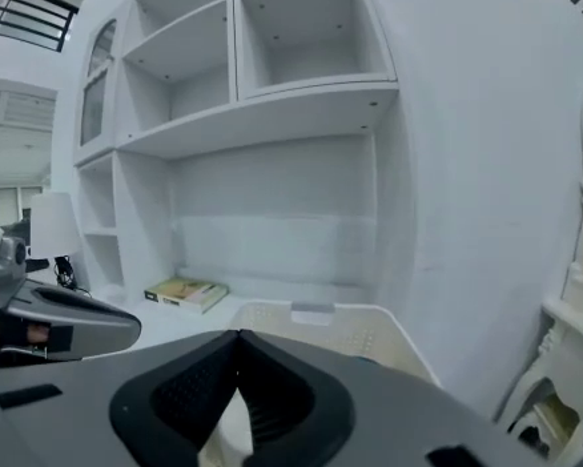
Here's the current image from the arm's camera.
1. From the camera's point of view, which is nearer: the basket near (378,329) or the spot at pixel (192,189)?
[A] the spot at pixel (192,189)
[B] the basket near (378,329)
B
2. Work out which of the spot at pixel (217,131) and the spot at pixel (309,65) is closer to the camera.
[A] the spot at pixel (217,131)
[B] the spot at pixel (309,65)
A
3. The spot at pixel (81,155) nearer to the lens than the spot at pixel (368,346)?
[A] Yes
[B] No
B
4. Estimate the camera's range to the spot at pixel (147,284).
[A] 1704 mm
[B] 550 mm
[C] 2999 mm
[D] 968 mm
B
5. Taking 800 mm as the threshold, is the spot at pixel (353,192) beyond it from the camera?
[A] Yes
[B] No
B
